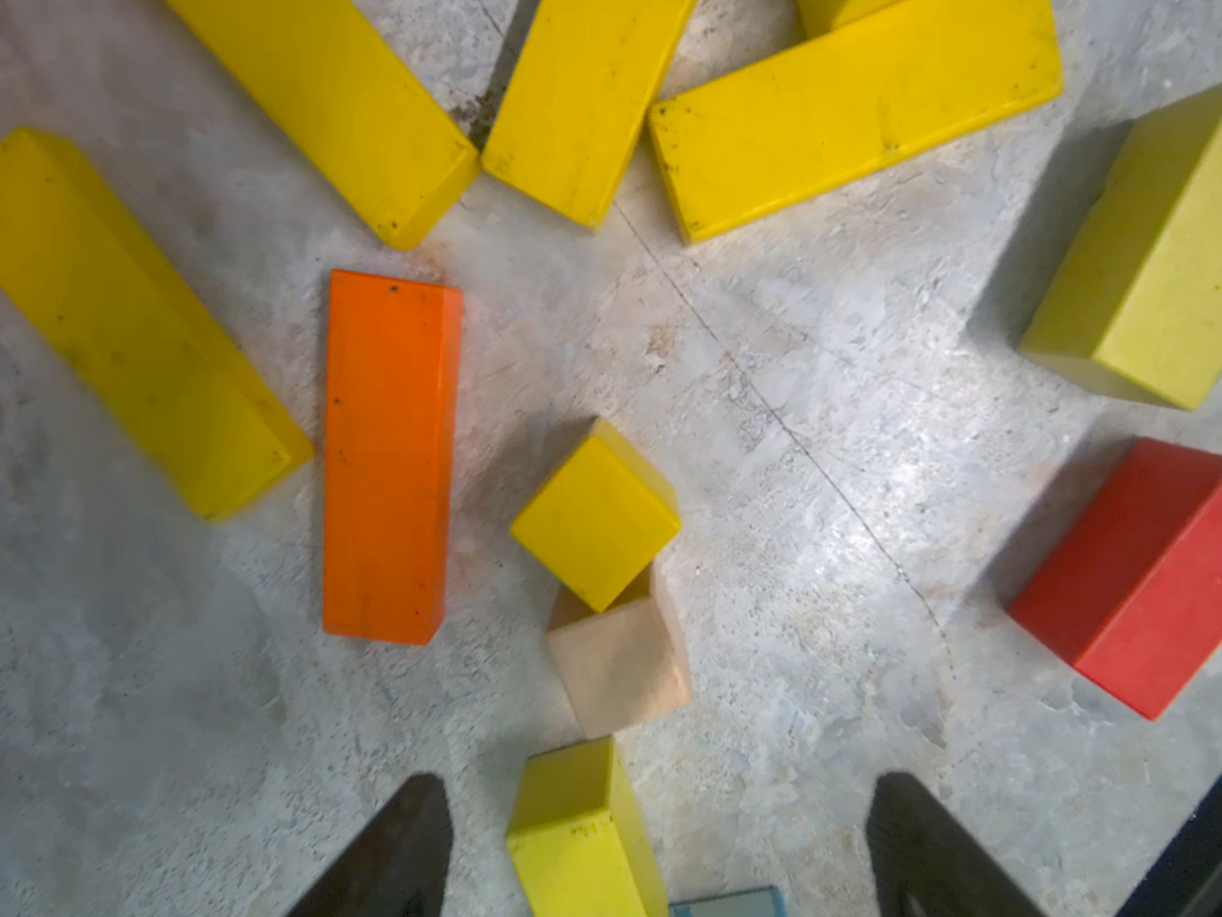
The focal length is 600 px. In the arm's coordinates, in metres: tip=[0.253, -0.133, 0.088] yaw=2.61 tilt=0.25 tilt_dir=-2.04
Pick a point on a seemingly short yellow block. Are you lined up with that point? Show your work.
Seemingly short yellow block: at (36, 216)
Spot straight below the gripper: (662, 629)
Gap right in the image ≈ -0.144 m
Gap up in the image ≈ 0.091 m
Image right, in the arm's axes = (cos(yaw), sin(yaw)) = (cos(2.61), sin(2.61)) = (-0.862, 0.507)
Image up, in the arm's axes = (-sin(yaw), cos(yaw)) = (-0.507, -0.862)
Move = gap right × image right + gap up × image up = -0.144 × (-0.862, 0.507) + 0.091 × (-0.507, -0.862) = (0.078, -0.151) m
New position = tip + move = (0.253, -0.133) + (0.078, -0.151) = (0.331, -0.284) m
Distance to move = √(0.078² + (-0.151)²) = 0.170 m
Lined up (within 0.02 m)? 0.170 ≥ 0.02, so no
